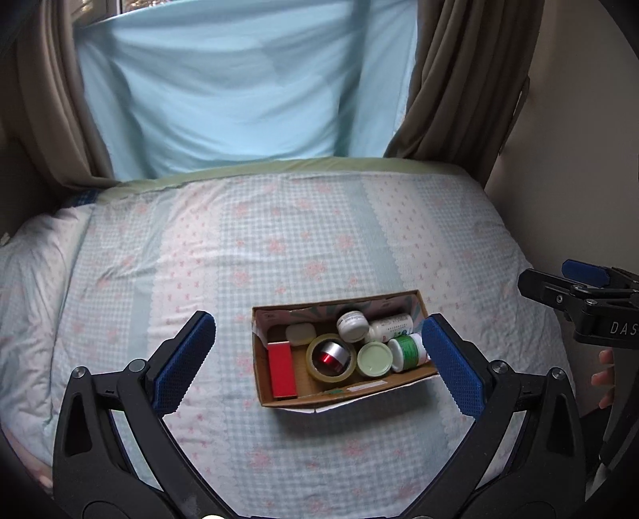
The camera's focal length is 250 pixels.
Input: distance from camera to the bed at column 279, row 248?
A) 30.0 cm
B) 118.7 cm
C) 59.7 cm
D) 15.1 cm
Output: C) 59.7 cm
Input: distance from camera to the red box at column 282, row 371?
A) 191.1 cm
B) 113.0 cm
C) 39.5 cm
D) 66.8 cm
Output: C) 39.5 cm
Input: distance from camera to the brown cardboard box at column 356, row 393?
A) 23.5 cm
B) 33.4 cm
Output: B) 33.4 cm
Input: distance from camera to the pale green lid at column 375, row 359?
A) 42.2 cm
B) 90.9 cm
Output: A) 42.2 cm
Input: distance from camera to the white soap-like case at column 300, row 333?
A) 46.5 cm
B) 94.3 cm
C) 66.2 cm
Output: A) 46.5 cm
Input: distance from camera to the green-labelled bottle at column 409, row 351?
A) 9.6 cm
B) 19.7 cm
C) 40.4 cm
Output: C) 40.4 cm
